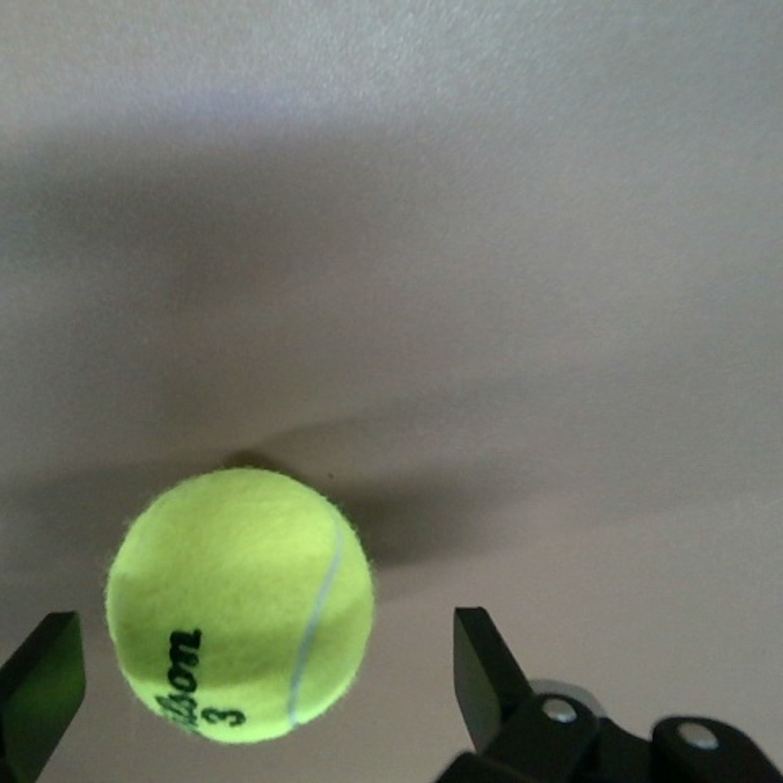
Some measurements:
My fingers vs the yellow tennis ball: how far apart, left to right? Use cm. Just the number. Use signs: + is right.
-0.4
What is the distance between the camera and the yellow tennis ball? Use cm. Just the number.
14.1
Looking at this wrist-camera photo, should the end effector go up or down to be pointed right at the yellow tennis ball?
up
